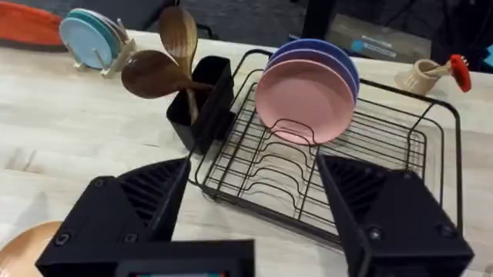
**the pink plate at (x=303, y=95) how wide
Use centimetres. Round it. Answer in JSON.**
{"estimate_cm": 17}

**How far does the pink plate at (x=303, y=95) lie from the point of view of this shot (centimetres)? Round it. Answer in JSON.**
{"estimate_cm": 50}

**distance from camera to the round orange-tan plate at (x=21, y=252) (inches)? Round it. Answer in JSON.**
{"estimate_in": 17}

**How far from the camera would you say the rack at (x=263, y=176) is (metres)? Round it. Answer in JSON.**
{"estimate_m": 0.52}

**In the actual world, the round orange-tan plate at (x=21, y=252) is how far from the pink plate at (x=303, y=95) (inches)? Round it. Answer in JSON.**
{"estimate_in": 21}

